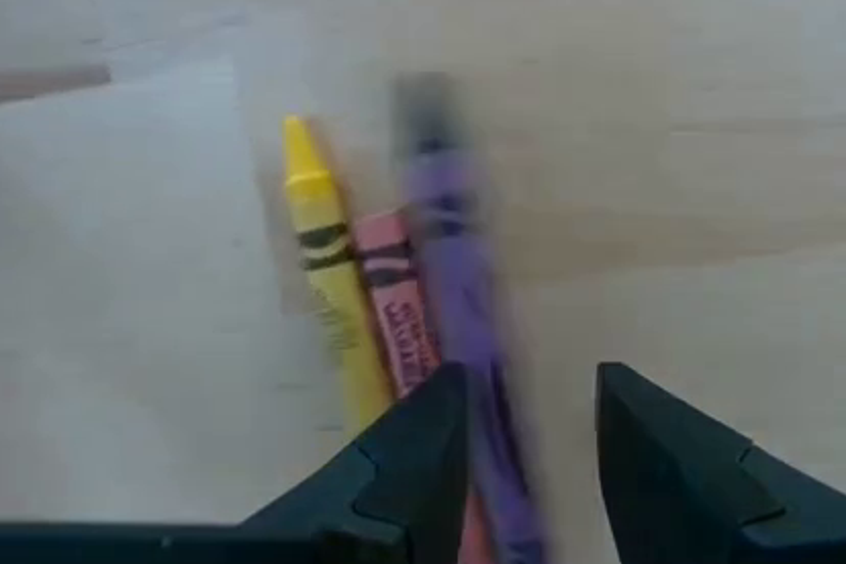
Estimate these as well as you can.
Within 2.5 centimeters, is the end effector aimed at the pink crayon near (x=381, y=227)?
nope

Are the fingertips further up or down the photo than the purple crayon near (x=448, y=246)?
down

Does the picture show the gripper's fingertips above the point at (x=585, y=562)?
yep

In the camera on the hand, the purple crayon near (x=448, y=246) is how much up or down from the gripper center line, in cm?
2.3 centimeters up

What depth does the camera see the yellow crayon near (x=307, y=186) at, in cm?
11.0 centimeters

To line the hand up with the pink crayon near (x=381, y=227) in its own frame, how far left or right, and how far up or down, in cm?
2.6 centimeters left, 2.6 centimeters up

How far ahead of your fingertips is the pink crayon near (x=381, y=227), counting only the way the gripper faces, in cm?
1.0 centimeters

